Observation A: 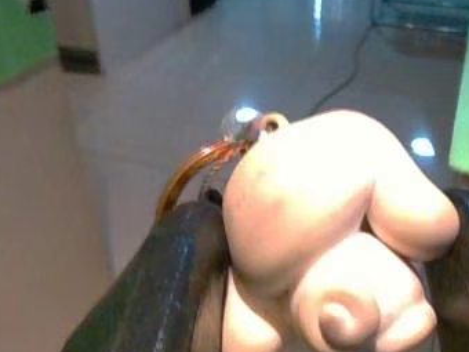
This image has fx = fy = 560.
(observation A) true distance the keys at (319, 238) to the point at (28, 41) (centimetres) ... 66.5
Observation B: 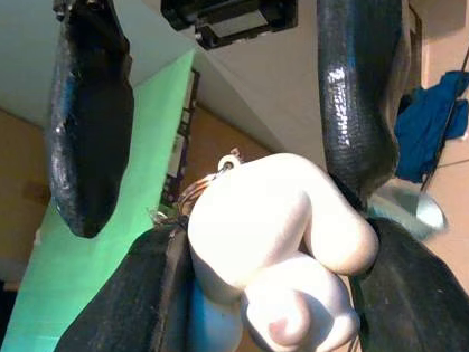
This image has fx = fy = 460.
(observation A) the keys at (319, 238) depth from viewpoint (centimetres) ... 8.1
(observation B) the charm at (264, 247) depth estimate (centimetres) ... 8.1
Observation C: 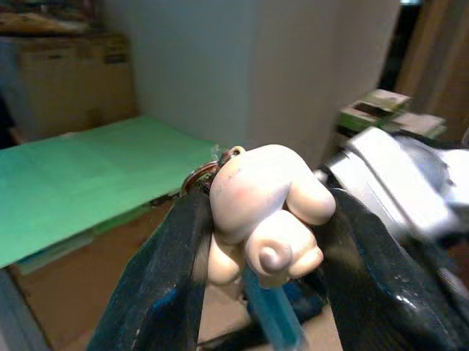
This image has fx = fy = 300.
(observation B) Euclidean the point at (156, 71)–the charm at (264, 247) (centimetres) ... 78.9
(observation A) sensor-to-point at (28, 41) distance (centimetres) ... 67.4
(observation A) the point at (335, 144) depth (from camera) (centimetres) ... 8.4
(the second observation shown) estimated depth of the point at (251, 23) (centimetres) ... 15.5
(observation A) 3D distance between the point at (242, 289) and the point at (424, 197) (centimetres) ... 3.1
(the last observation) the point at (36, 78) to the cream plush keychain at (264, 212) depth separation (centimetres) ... 75.0
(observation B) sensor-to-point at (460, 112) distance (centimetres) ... 102.1
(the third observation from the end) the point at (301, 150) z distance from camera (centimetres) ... 8.4
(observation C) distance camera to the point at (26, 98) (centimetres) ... 84.0
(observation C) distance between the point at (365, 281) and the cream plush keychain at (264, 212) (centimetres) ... 2.9
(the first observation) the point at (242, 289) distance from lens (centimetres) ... 8.9
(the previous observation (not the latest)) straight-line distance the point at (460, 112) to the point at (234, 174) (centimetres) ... 106.7
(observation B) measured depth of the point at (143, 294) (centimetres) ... 6.9
